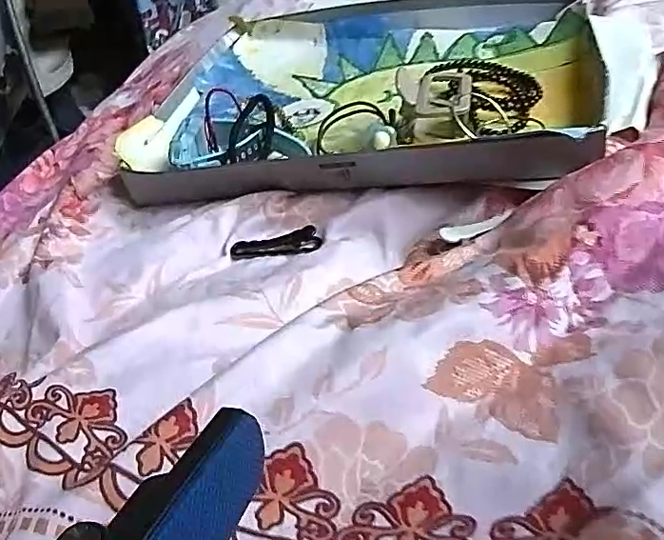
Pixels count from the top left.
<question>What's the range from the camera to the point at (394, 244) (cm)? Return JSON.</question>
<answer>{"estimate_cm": 34.5}</answer>
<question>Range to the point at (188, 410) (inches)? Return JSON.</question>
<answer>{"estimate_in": 8.2}</answer>
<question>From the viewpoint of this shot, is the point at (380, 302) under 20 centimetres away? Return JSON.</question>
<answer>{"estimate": false}</answer>
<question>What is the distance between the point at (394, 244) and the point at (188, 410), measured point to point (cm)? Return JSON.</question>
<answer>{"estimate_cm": 17.7}</answer>
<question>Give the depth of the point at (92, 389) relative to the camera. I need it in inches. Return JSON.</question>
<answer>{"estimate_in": 9.0}</answer>
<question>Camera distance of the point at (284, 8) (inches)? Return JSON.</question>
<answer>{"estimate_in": 25.1}</answer>
